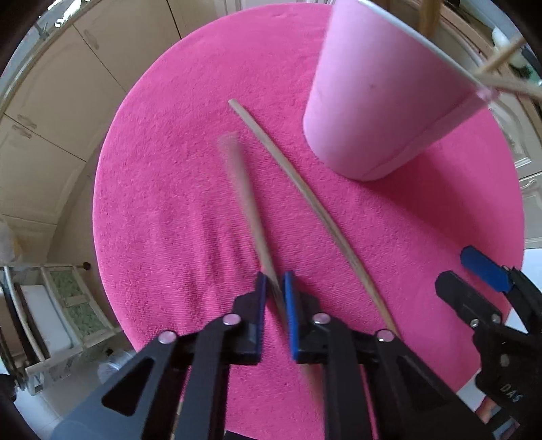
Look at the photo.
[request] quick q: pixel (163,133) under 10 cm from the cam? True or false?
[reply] False.
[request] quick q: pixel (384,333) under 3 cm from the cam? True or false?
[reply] False.
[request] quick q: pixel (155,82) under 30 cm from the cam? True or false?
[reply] True.
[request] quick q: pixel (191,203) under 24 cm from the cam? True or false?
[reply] True.
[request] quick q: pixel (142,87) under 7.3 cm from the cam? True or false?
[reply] False.
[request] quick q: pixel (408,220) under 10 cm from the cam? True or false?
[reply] False.
